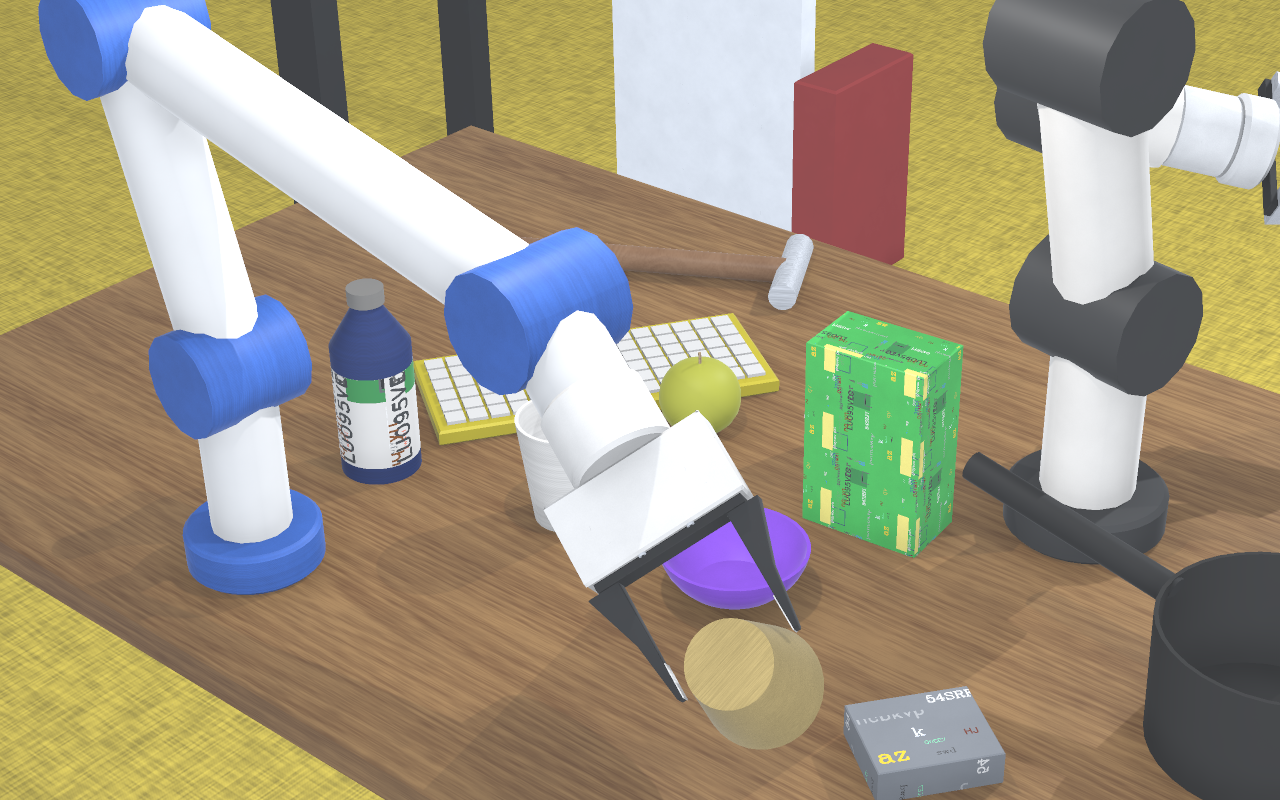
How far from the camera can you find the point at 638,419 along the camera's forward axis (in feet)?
4.041

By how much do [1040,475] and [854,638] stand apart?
0.221 meters

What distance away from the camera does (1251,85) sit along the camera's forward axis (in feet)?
14.202

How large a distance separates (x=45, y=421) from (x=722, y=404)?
1.931ft

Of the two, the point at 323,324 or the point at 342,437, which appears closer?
the point at 342,437

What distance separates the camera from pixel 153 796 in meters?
2.476

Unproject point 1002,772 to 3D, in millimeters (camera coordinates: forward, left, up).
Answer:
(1354, -238, -244)

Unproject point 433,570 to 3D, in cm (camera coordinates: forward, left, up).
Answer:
(158.3, 15.8, -13.1)

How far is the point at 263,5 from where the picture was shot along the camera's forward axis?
192.48 inches

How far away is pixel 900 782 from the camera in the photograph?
133.9cm

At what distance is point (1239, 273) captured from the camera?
3591 millimetres

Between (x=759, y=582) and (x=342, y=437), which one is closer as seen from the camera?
(x=759, y=582)

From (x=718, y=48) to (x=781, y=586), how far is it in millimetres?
2430

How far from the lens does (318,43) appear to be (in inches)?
106.65

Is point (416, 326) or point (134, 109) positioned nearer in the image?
point (134, 109)

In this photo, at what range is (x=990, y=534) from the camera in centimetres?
160.9

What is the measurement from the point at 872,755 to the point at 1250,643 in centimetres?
30.1
